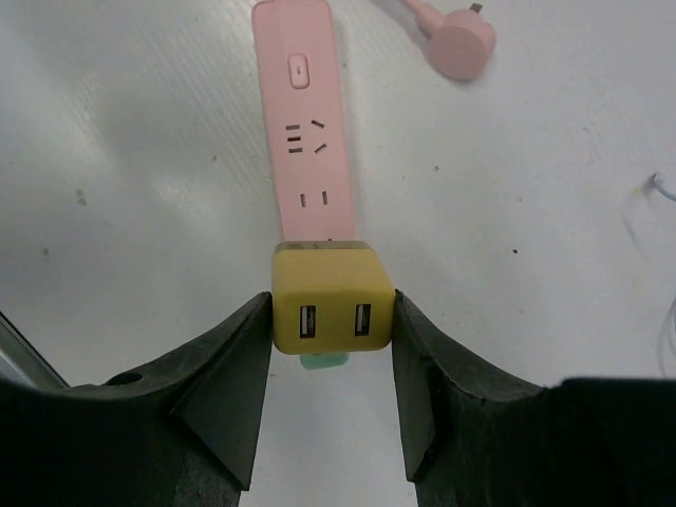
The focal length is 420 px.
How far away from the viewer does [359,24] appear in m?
0.252

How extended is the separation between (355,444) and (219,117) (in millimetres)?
245

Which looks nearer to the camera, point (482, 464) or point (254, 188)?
point (482, 464)

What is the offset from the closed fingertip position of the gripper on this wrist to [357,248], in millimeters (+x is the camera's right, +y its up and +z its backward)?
(10, 19, -12)

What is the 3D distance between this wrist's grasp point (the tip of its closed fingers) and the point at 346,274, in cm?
1.5

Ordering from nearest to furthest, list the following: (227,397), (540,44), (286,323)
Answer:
(227,397)
(286,323)
(540,44)

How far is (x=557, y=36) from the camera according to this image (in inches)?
10.57

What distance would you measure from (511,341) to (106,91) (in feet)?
1.036

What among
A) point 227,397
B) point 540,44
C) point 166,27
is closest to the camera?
point 227,397

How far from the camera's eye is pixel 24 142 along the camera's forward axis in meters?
0.241

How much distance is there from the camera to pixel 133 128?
0.810ft

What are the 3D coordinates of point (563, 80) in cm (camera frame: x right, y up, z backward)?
(14.5, 11.4, -27.5)

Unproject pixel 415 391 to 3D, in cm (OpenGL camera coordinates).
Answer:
(1.6, -3.1, -9.3)

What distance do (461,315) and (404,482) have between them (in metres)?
0.138

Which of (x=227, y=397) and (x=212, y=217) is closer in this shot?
(x=227, y=397)

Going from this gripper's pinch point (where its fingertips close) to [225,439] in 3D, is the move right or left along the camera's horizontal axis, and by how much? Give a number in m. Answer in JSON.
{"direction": "left", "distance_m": 0.021}

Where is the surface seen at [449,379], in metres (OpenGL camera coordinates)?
(0.019, -0.023, -0.074)

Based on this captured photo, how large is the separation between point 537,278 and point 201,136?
0.815 feet

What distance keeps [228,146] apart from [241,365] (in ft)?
0.610

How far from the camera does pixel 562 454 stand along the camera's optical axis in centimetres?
3.8

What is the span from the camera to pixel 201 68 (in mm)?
246

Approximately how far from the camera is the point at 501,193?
28.4 centimetres

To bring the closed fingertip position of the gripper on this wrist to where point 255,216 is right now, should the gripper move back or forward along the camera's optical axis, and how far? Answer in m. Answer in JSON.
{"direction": "forward", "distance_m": 0.116}

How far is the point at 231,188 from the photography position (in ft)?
0.855

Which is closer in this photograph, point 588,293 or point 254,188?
point 254,188

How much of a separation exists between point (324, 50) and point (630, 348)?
0.313m

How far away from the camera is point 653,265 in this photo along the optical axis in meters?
0.309
